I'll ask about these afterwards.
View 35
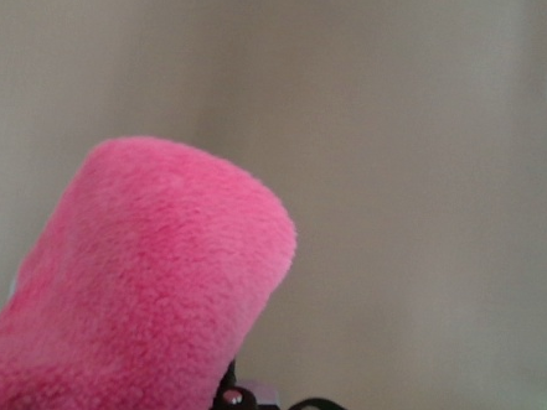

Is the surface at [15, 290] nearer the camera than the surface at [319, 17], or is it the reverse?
The surface at [15, 290].
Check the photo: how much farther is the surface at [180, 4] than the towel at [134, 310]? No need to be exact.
285 millimeters.
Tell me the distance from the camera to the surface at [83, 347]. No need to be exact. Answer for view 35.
119 millimeters.
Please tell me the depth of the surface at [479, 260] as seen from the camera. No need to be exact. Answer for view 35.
543 millimeters.
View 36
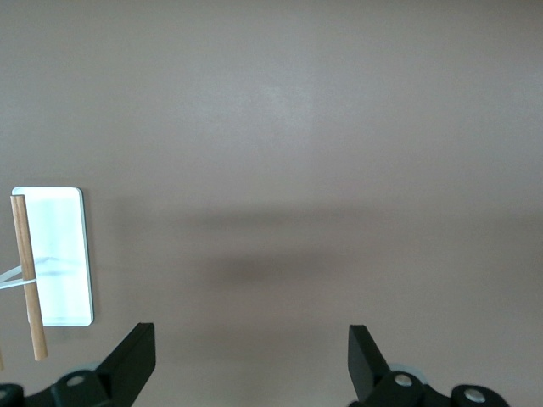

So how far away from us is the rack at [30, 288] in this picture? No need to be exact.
449 millimeters.
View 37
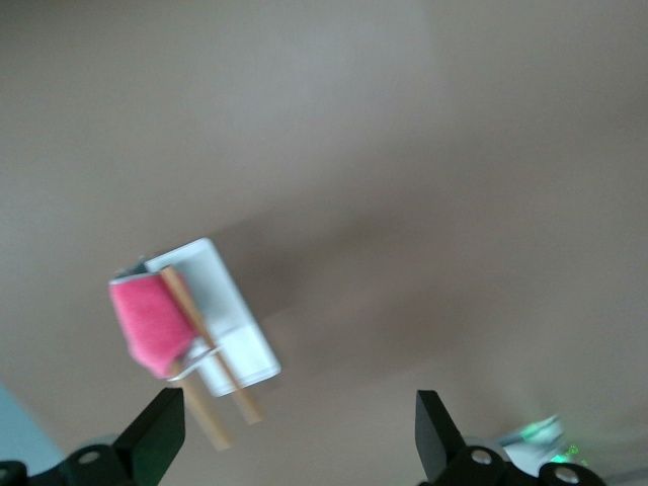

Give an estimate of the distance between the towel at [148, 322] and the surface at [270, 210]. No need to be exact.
210 millimeters.
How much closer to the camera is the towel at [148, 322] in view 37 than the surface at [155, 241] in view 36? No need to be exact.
120 millimeters.
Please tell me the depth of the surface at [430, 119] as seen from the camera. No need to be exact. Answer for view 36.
516 millimeters.
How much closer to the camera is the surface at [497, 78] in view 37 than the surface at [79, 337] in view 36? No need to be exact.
77 millimeters.
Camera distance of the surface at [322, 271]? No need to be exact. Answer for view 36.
560 millimeters.
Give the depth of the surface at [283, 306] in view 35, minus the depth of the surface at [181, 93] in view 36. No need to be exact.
-91 millimeters.
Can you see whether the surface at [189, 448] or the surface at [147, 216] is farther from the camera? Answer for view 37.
The surface at [189, 448].
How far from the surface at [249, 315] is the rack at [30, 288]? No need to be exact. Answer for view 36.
328 millimeters.
